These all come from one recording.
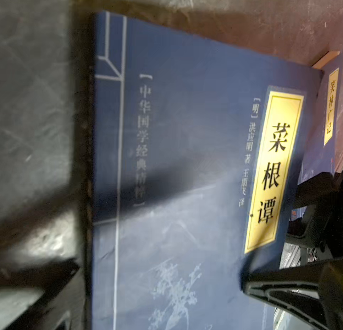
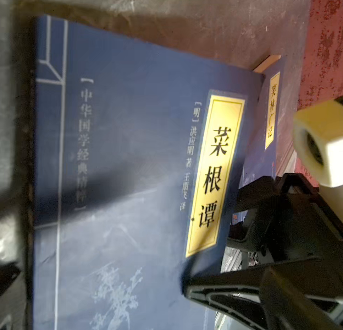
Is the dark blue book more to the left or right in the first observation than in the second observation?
right
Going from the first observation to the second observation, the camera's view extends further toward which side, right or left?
right
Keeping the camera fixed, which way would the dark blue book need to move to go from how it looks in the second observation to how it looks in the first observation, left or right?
right
